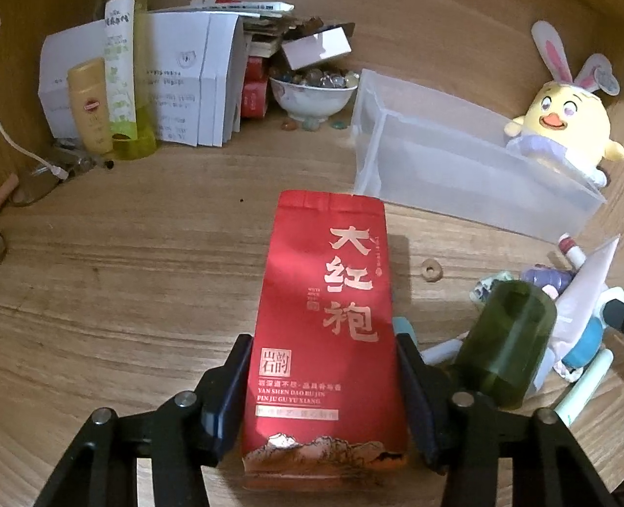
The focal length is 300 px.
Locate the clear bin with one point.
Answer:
(472,169)

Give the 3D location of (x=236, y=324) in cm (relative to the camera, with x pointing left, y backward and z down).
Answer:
(3.8, -14.4, 3.5)

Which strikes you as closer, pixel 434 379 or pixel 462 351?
pixel 434 379

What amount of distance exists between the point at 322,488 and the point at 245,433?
0.109ft

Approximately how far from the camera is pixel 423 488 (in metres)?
0.093

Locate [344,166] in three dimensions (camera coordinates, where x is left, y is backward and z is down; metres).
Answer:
(-0.030, -0.272, -0.081)

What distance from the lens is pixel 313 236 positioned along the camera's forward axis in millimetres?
135

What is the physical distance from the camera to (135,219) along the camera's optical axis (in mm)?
188

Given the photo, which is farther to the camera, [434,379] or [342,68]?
[342,68]

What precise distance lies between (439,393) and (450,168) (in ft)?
0.585

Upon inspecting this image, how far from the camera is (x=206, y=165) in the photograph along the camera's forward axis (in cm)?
24.8

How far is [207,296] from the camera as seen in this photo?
0.505ft

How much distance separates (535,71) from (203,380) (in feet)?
1.915

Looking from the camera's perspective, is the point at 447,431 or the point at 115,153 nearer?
the point at 447,431

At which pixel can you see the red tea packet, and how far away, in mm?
(325, 340), 104 mm

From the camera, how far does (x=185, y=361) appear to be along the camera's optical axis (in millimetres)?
126

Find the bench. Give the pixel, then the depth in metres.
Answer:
(128, 291), 0.147 metres

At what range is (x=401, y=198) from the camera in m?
0.230

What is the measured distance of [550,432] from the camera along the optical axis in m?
0.049

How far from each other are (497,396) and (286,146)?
0.274m
